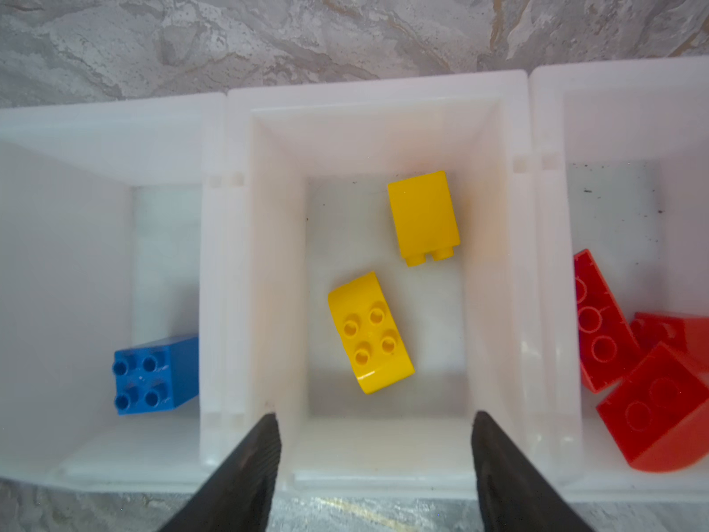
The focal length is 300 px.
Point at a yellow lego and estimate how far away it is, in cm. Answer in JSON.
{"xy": [381, 362], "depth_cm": 16.7}
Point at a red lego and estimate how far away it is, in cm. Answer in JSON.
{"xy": [670, 414], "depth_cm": 13.3}
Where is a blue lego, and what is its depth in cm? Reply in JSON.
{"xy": [156, 368], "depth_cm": 15.4}
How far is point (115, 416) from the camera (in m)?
0.191
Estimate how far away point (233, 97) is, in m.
0.122
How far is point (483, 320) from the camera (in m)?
0.149
